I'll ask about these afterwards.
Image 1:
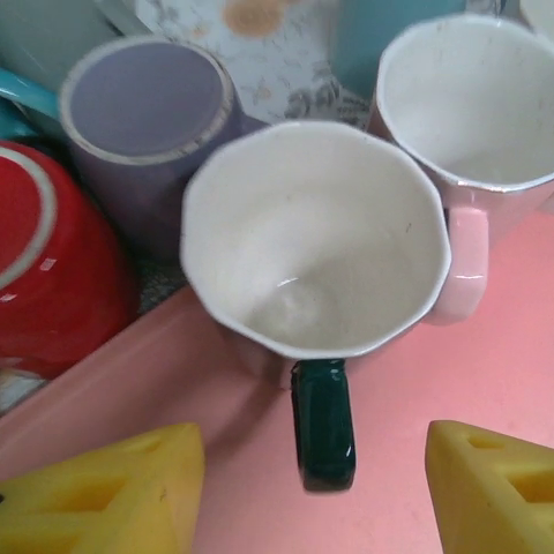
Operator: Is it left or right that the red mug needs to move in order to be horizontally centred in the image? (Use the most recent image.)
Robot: right
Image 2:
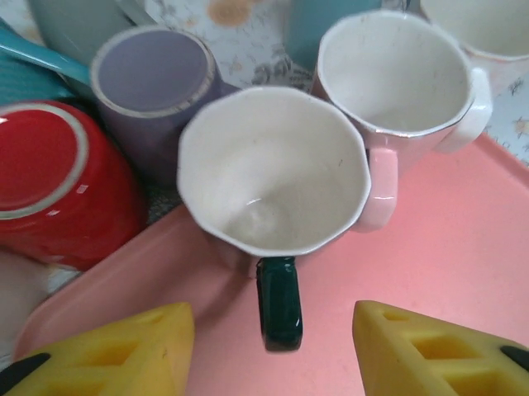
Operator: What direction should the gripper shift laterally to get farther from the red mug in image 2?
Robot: right
